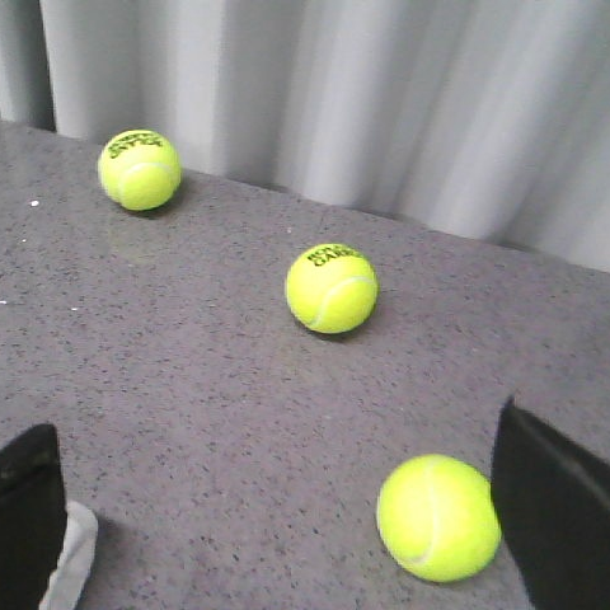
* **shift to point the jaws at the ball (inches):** right 3.4 and down 6.1
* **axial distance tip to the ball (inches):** 6.6
